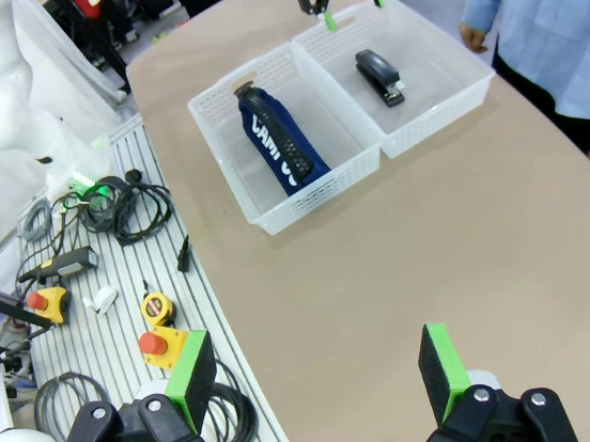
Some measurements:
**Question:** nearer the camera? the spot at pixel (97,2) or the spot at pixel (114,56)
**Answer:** spot at pixel (97,2)

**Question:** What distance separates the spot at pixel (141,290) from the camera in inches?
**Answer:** 30.2

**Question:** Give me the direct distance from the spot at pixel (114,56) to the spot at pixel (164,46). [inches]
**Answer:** 54.5

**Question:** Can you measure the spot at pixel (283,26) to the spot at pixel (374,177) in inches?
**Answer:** 17.7

